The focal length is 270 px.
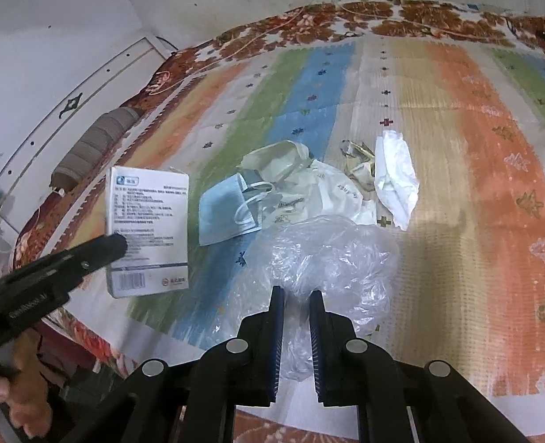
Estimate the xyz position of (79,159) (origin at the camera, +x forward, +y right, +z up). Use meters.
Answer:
(0.722, -0.646, 0.207)

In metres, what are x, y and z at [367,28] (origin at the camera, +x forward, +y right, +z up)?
(0.666, 0.286, 0.622)

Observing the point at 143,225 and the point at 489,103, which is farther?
the point at 489,103

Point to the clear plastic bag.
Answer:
(319,259)

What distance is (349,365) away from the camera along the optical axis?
0.222ft

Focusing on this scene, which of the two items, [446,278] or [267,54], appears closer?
[446,278]

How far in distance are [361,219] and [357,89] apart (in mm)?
318

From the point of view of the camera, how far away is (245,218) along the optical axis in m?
0.315

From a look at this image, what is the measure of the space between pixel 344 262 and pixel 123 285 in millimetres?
163

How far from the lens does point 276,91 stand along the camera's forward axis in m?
0.554

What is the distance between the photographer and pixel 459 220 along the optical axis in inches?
9.26

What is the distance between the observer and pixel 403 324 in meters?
0.196

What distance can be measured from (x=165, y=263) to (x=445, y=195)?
0.291m

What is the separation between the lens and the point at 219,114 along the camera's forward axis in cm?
58.2

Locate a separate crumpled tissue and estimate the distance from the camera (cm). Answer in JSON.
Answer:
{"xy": [394, 180], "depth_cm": 26.2}

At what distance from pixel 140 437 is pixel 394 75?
59.5cm

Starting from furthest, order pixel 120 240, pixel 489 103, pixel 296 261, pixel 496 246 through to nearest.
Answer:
pixel 489 103
pixel 496 246
pixel 120 240
pixel 296 261

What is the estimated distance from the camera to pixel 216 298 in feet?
0.922

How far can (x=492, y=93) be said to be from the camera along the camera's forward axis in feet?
1.114
